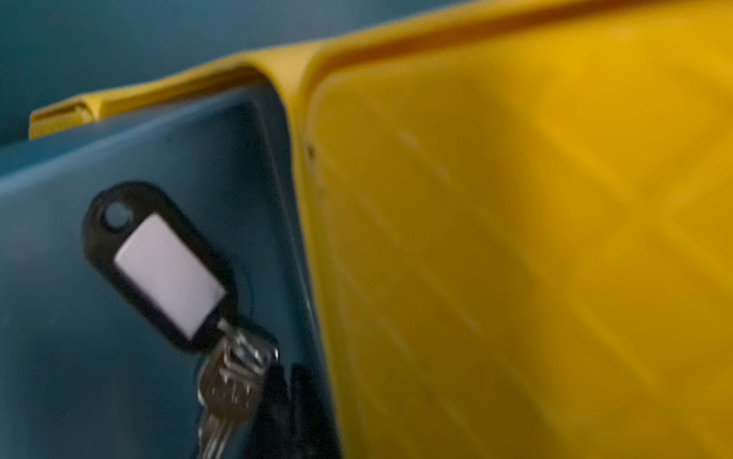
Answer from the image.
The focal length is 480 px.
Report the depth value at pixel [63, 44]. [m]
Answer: Approx. 0.163 m
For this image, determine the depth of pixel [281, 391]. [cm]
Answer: Approx. 9.1 cm
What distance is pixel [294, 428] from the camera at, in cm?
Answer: Approx. 8.5 cm
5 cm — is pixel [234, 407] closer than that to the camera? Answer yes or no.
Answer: No
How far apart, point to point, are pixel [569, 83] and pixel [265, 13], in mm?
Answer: Approx. 227 mm
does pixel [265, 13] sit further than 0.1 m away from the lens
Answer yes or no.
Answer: Yes
